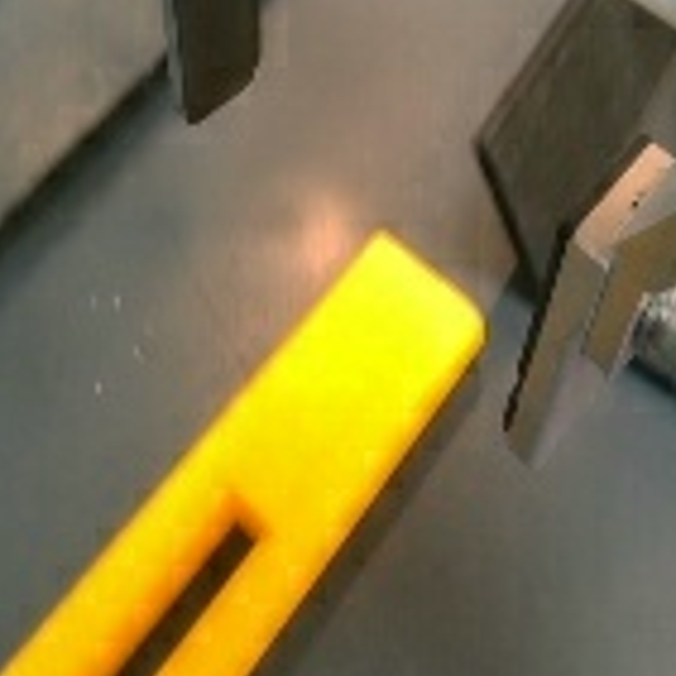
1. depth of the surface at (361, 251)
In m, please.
0.241
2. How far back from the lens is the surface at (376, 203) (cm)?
25.1
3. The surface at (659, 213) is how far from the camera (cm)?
9.5
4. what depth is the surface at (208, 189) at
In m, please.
0.253
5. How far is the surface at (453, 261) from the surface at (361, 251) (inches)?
1.1
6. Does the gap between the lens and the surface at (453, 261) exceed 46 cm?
no
